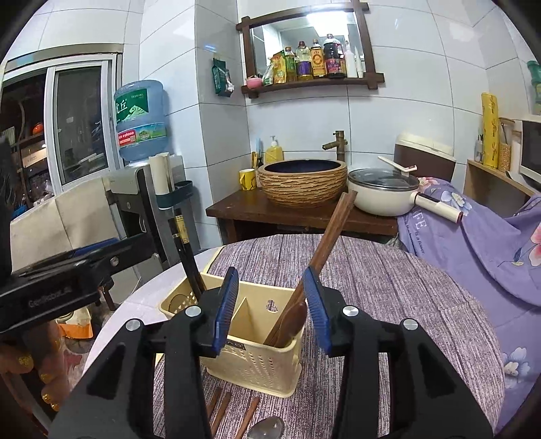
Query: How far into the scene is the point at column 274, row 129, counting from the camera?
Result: 1110 mm
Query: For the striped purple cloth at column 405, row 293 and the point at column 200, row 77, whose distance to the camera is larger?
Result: the point at column 200, row 77
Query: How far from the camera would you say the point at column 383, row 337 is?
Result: 65 mm
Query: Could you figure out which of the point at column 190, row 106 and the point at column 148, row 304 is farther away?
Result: the point at column 190, row 106
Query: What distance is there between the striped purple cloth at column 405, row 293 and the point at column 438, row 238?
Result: 317 mm
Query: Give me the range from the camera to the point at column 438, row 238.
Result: 494 mm
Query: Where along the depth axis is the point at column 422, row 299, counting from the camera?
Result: 303 mm
